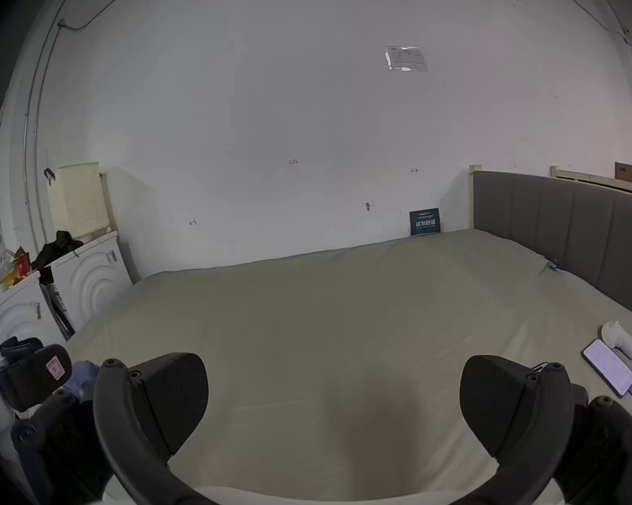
<question>whats closer to the camera the surface at 498,169 or the surface at 212,407
Answer in a sentence.</question>
<answer>The nearer to the camera, of the surface at 498,169 and the surface at 212,407, is the surface at 212,407.</answer>
<question>whats closer to the camera the surface at 276,191 or the surface at 430,379
Answer in a sentence.</question>
<answer>The nearer to the camera, of the surface at 276,191 and the surface at 430,379, is the surface at 430,379.</answer>
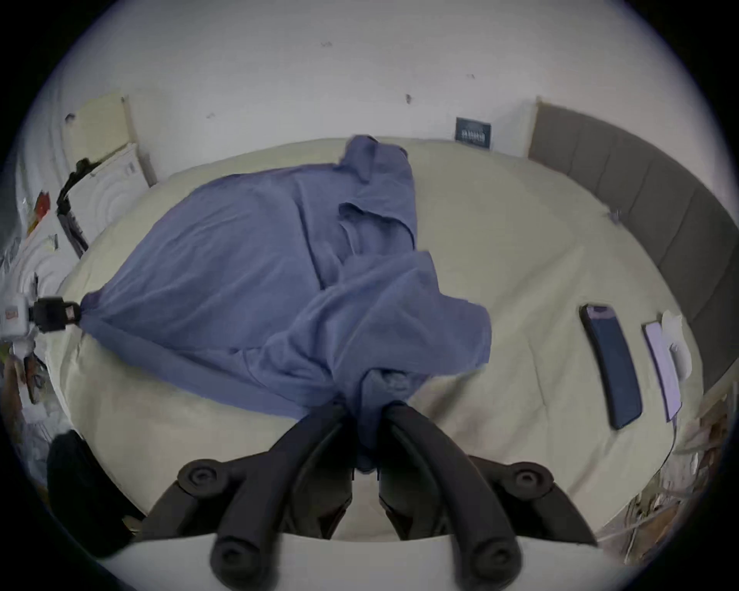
<question>whats closer to the camera the surface at 528,133 or the surface at 481,191
Answer in a sentence.</question>
<answer>The nearer to the camera, of the surface at 528,133 and the surface at 481,191, is the surface at 481,191.</answer>
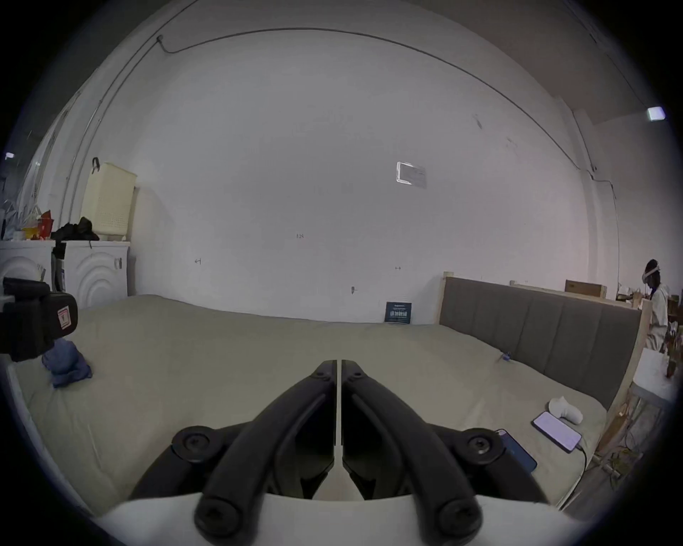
<question>whats closer to the camera the surface at 292,268 or the surface at 421,340
Answer in a sentence.</question>
<answer>The nearer to the camera, of the surface at 292,268 and the surface at 421,340, is the surface at 421,340.</answer>
